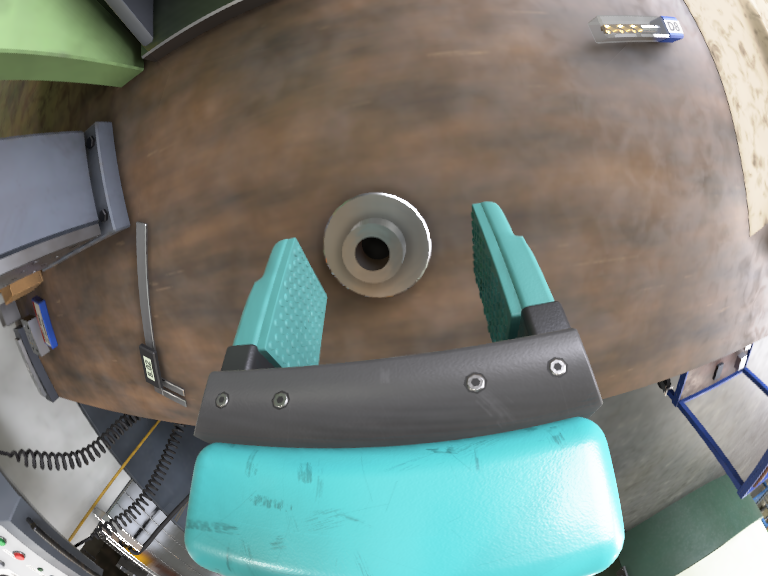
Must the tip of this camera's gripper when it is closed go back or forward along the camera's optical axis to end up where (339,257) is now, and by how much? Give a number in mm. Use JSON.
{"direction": "forward", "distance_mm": 104}

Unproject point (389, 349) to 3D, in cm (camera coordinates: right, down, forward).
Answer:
(0.5, 5.3, 27.0)

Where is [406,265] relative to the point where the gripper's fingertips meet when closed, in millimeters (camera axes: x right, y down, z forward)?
(14, -3, 101)

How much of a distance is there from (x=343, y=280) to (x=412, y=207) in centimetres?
7.6

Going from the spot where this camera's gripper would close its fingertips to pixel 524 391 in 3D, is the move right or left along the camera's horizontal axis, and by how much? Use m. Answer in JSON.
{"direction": "right", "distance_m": 0.025}

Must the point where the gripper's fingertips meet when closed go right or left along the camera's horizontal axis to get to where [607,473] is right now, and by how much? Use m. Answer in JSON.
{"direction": "right", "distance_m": 0.038}

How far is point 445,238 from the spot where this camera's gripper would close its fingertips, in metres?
0.112

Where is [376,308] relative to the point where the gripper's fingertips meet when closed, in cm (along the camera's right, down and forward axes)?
(-0.9, 3.0, 12.7)

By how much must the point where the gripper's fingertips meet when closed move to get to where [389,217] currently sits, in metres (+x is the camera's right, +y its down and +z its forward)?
(0.001, -0.036, 0.089)

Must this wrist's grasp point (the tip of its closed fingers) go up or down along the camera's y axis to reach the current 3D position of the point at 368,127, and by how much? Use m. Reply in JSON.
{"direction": "up", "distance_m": 0.101}

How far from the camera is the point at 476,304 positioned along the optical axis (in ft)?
0.811

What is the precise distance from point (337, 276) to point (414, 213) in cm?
7.5

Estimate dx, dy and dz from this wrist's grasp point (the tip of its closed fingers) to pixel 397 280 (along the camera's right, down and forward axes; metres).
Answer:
(0.007, 0.008, 0.106)

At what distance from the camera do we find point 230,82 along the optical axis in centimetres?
20.0

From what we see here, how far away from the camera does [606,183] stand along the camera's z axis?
0.653 feet

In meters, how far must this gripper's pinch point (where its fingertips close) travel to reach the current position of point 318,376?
0.072

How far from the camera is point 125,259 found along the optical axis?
0.270 meters

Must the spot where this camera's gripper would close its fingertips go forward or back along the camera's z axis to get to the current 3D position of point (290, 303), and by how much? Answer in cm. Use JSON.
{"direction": "back", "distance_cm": 2.2}

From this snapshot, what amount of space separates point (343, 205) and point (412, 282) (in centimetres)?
7.6

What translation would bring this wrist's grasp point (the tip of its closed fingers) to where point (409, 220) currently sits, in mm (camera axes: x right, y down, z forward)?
(15, -34, 89)
